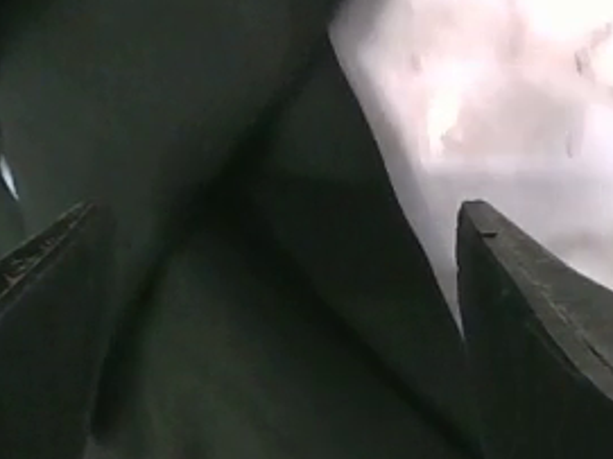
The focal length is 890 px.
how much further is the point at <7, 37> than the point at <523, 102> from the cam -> Around 2.8 cm.
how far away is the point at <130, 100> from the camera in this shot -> Around 17.6 cm.
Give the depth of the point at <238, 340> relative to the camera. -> Around 19.3 cm.
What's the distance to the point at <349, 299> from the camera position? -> Around 18.4 cm.
